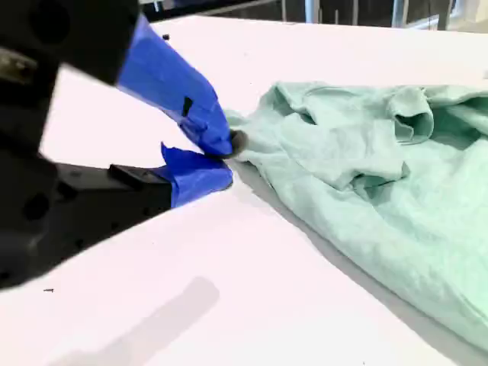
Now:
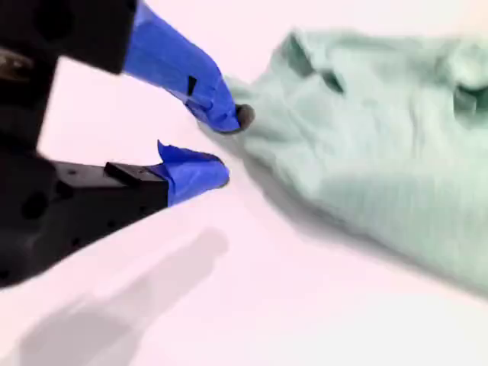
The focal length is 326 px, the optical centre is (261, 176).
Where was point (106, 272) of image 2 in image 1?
[95, 297]
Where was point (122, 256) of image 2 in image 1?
[112, 281]
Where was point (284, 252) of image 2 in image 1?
[274, 270]
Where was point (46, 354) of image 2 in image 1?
out of view
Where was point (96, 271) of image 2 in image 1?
[85, 296]
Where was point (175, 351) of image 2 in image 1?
out of view
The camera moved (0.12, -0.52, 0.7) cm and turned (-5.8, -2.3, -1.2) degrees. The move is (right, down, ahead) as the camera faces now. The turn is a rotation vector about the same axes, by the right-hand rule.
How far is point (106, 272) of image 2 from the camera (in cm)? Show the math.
Match in image 1: (95, 297)
Lens distortion: too large to triangulate
Depth ≈ 14.6 cm
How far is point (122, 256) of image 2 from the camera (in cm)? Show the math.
Match in image 1: (112, 281)
Lens distortion: too large to triangulate
Depth ≈ 15.2 cm
